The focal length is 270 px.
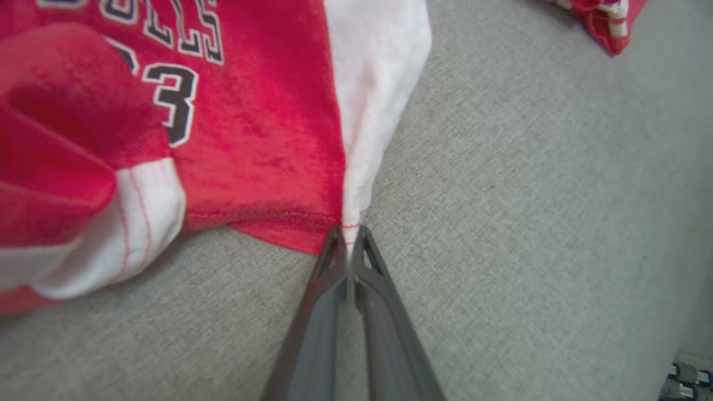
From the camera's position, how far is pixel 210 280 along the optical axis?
9.2cm

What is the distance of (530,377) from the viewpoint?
10.2cm

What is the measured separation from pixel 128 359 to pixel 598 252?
0.629 feet

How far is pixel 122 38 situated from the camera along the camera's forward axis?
83 millimetres

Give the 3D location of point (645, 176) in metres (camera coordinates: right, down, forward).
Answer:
(0.169, -0.010, 0.153)

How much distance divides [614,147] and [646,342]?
4.02 inches

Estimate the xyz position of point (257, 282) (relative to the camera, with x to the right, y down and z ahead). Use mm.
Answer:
(-34, 30, 94)

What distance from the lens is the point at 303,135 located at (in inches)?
3.91

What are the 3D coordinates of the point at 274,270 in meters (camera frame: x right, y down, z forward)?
(-0.028, 0.027, 0.096)

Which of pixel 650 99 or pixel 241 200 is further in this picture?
pixel 650 99

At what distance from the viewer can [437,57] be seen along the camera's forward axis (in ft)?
0.493

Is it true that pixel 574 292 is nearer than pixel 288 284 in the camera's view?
No

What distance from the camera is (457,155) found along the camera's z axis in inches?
5.01

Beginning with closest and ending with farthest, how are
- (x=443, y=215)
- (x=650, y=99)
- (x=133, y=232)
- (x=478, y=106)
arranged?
(x=133, y=232) < (x=443, y=215) < (x=478, y=106) < (x=650, y=99)

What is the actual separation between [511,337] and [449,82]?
121 mm

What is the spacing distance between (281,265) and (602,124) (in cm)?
19.3

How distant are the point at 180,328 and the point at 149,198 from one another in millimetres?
42

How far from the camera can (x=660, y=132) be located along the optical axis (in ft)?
0.563

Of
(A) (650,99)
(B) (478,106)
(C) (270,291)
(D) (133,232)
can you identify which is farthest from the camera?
(A) (650,99)

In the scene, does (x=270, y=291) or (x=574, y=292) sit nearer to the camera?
(x=270, y=291)

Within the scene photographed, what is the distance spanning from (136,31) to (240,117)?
41mm

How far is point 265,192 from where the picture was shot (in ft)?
0.302

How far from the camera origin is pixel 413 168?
0.121 metres
